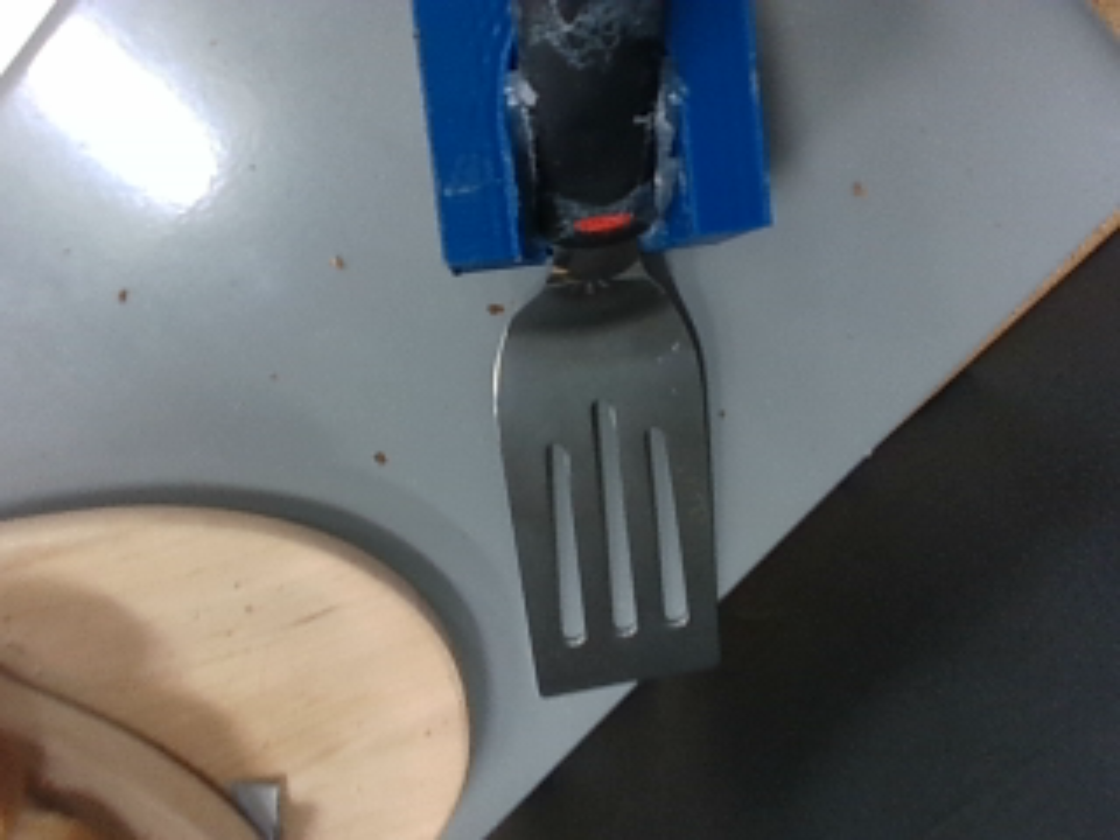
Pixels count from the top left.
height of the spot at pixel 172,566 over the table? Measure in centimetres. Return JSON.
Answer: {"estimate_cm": 1.7}
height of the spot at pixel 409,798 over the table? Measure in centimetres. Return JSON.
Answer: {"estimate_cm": 1.5}
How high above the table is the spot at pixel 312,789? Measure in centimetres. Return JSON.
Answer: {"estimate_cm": 1.6}
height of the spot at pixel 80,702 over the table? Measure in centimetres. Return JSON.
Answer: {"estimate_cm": 1.8}
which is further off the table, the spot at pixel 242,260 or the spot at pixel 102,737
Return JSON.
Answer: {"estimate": "spot at pixel 102,737"}
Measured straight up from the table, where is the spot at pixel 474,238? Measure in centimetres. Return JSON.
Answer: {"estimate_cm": 4.8}
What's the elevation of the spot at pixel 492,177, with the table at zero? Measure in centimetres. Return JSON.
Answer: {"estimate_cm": 4.7}
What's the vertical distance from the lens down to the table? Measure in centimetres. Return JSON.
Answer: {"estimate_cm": 20.6}
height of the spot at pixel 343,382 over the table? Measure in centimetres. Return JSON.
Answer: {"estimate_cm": 0.0}
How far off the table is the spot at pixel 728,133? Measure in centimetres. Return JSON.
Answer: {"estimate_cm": 4.5}
